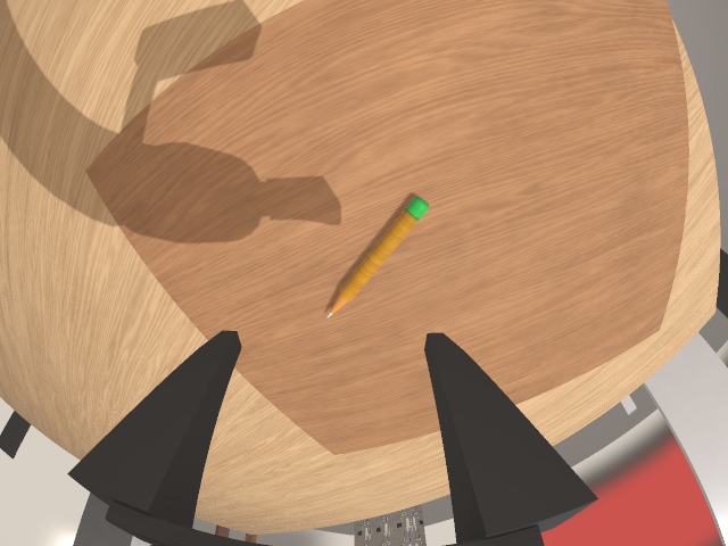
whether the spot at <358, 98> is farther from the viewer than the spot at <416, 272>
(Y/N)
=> N.
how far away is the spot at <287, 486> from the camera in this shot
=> 41.8 cm.
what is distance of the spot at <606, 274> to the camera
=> 20.5 cm.
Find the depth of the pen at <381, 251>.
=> 17.8 cm.
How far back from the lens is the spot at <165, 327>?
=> 22.2 cm.
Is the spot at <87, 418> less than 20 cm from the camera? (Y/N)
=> N.
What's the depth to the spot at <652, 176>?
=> 15.7 cm.
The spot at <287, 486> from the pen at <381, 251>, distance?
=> 45.9 cm.
